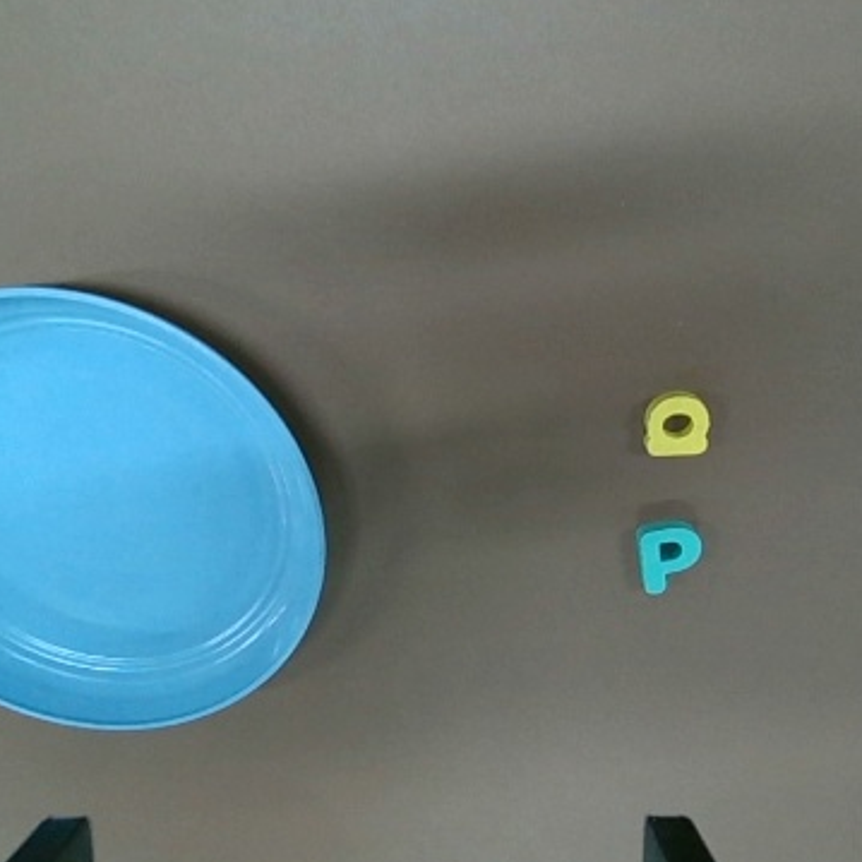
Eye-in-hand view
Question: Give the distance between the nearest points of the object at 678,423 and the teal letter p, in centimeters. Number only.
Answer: 3.1

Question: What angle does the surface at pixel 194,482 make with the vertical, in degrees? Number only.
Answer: 87

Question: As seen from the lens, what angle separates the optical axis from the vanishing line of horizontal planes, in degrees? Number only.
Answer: 68

